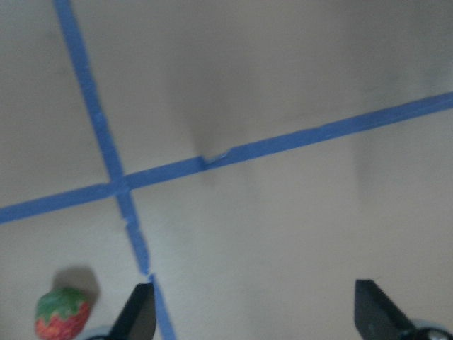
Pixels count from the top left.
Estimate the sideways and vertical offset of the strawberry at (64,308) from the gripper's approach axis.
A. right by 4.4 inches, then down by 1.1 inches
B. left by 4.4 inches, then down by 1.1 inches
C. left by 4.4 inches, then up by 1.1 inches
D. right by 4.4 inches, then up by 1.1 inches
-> B
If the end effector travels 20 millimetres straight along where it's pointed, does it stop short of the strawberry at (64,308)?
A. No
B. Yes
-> B
